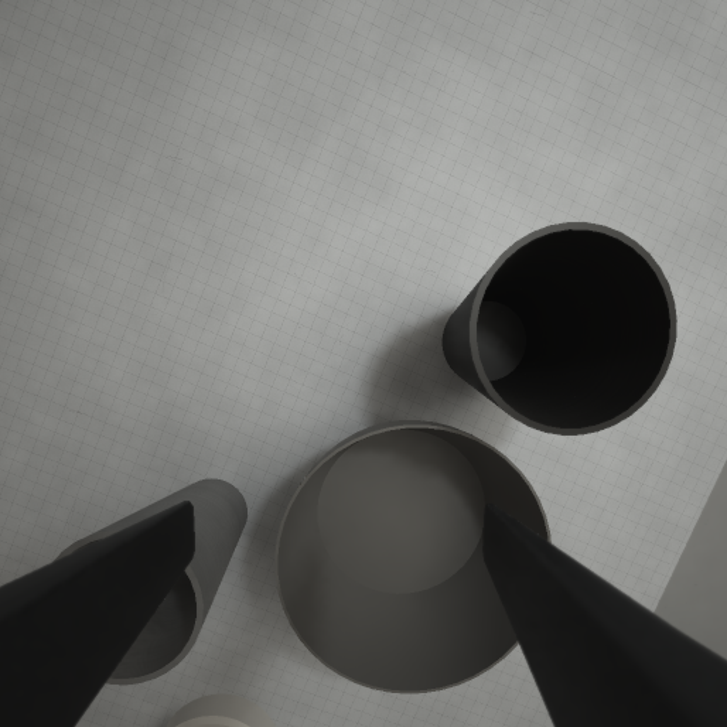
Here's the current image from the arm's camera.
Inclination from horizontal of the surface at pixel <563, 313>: 83 degrees
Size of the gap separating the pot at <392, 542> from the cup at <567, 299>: 0.8 inches
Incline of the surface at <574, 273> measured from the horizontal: 83 degrees
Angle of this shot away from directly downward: 1 degree
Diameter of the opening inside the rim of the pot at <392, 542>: 5.9 inches
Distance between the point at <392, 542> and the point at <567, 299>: 7.8 inches
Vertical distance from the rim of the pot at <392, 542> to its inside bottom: 2.5 inches
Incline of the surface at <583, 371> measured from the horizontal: 83 degrees
